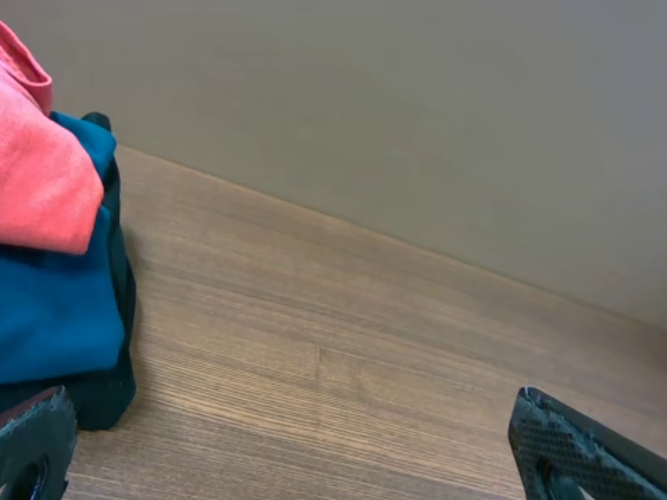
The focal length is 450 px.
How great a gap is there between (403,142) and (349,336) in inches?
11.03

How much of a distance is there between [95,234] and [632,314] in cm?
78.8

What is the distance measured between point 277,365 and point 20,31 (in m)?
0.48

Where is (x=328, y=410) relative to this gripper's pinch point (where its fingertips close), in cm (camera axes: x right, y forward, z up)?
(0.5, 23.6, -8.4)

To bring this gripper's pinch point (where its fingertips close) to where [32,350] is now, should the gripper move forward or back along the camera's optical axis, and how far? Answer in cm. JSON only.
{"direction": "forward", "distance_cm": 9.5}

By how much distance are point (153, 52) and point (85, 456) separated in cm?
44.5

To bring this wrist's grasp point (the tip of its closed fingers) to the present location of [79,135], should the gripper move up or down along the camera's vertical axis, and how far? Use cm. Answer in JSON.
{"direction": "up", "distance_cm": 11.9}

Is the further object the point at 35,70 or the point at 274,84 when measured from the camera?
the point at 274,84

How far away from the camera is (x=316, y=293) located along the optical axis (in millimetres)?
452

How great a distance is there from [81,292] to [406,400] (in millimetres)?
265

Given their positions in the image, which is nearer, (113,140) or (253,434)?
(253,434)

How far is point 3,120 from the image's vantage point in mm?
177

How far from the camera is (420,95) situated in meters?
0.55

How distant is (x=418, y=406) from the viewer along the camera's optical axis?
37.4 cm

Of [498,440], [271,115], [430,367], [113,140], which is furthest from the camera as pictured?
[271,115]

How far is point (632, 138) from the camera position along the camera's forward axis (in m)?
0.59

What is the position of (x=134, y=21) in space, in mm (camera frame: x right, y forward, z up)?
(-225, 489, 258)

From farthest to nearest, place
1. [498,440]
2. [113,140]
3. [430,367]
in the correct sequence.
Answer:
[430,367] > [498,440] > [113,140]

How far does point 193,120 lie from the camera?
21.66 inches

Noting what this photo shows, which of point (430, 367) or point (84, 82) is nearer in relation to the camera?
point (430, 367)

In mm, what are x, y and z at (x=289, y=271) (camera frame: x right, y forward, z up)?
(-46, 468, -22)

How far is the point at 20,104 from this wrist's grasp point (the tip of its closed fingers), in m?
0.19

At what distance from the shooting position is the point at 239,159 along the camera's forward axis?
1.900 feet

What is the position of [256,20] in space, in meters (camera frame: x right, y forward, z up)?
(-0.086, 0.496, 0.256)

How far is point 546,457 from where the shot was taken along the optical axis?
8.6 cm

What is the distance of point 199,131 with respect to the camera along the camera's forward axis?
55.8 centimetres

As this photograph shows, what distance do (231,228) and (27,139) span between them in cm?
31.4
